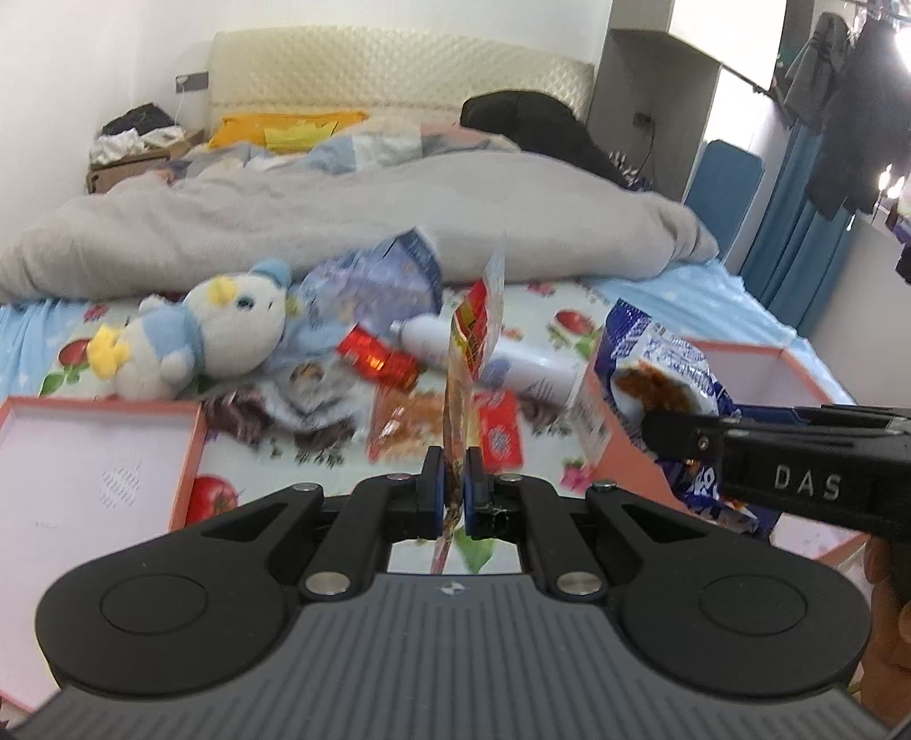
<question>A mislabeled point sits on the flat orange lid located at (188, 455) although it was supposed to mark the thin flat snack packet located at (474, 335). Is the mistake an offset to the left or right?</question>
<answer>Left.</answer>
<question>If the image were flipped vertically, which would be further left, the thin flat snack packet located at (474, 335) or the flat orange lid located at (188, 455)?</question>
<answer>The flat orange lid.</answer>
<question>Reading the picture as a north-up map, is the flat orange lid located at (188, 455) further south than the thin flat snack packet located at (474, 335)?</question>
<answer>Yes.</answer>
